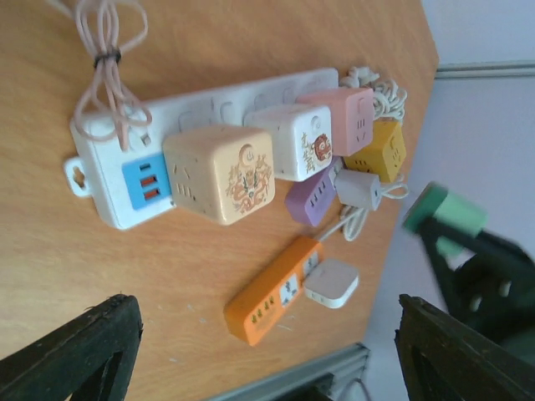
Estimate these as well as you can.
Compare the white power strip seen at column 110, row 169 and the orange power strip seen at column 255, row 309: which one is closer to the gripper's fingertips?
The white power strip.
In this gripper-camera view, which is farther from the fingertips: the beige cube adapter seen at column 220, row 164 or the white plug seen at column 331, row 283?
The white plug.
